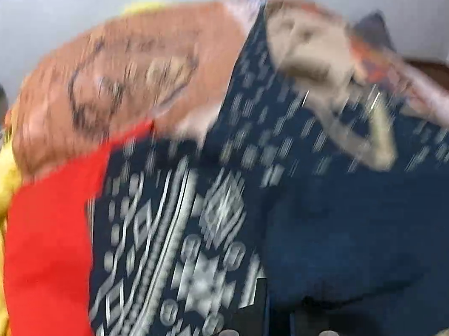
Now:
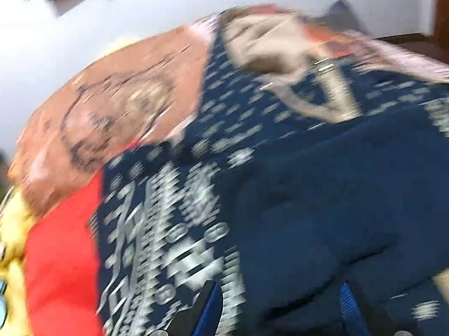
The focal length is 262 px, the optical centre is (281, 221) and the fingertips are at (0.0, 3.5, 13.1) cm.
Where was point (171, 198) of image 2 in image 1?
[187, 207]
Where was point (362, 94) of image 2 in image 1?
[400, 135]
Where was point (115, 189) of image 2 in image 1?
[122, 176]
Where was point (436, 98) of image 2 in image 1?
out of view
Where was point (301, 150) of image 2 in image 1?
[340, 188]
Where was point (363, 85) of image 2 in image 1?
[403, 126]
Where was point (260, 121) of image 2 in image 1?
[294, 140]
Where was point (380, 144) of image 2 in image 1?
[413, 196]
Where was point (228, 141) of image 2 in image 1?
[258, 155]
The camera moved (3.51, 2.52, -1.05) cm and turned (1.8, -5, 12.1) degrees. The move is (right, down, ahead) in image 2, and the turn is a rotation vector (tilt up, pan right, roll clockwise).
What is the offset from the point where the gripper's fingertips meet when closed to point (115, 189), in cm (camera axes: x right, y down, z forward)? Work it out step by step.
Same point in image 1: (122, 176)
Lens distortion: too large to triangulate
Depth ≈ 19.3 cm
Right of the camera ≈ -14.5 cm
Down from the camera ≈ -2.8 cm
Offset = (right, down, depth) - fingertips = (-14.5, -2.8, 19.3) - (0.0, 3.5, 13.1) = (-14.5, -6.3, 6.2) cm
If I closed now, would that point be between the fingertips? no
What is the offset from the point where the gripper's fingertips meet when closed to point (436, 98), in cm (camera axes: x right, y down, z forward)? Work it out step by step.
Same point in image 1: out of view, so can't triangulate
Depth ≈ 22.2 cm
Right of the camera ≈ 16.6 cm
Down from the camera ≈ -13.2 cm
Offset = (right, down, depth) - fingertips = (16.6, -13.2, 22.2) - (0.0, 3.5, 13.1) = (16.6, -16.7, 9.1) cm
If I closed now, would that point be between the fingertips? no
